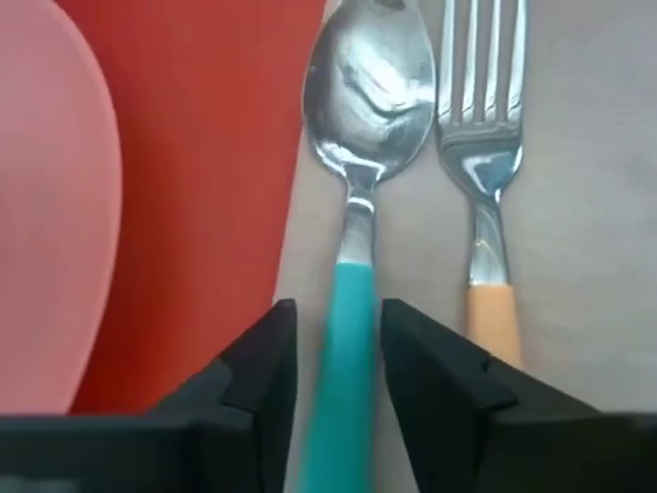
[request] In the wrist-mounted camera's picture, how far above or below the tool's aim does the teal spoon at (359, 163) appear?
[reply] 3.3 centimetres up
[request] fingertips—the fork at (485, 151) distance?
[reply] 6.0 centimetres
[request] How far forward until the jaws are level with the teal spoon at (359, 163)?
[reply] 3.2 centimetres
[request] How far apart sideways are the gripper tips and the teal spoon at (359, 163), and in what direction?
[reply] 0.5 centimetres right
